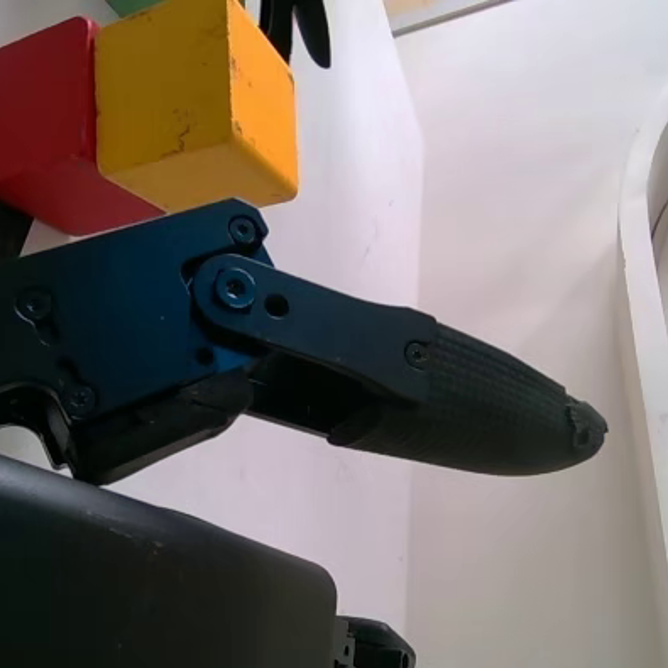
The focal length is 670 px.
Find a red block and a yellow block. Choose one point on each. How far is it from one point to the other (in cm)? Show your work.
Red block: at (36, 127), depth ≈ 20.4 cm
Yellow block: at (193, 88), depth ≈ 18.6 cm
Difference in the image plane ≈ 5.1 cm
Depth difference = 20.4 - 18.6 = 1.8 cm
Straight-line distance = √(difference in the image plane² + depth difference²) = √(5.1² + 1.8²) = 5.4 cm
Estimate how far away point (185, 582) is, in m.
0.072
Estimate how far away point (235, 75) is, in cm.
18.6
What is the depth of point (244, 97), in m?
0.189
